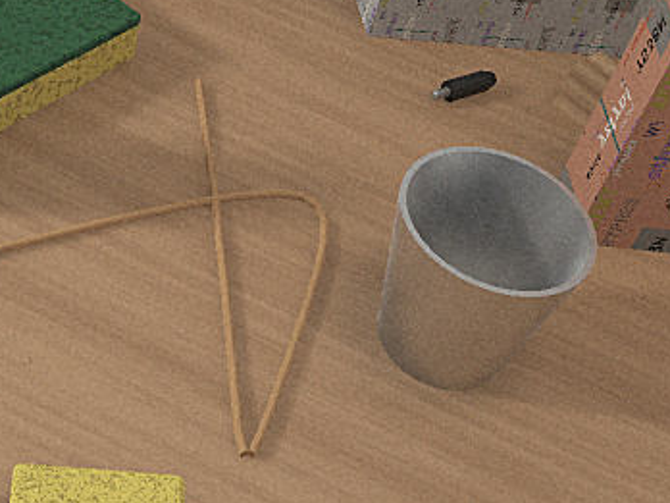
Input: How far is the plug at (464, 85) to the spot at (226, 139)?
Output: Roughly 14.6 cm
Input: depth check: the spot at (534, 297) vs the plug at (464, 85), which is farther
Output: The plug at (464, 85)
Input: Guess how far the spot at (592, 172) is from the lens.
Output: Roughly 66.3 cm
Input: Camera distance of the spot at (6, 336)?
Output: Roughly 55.0 cm
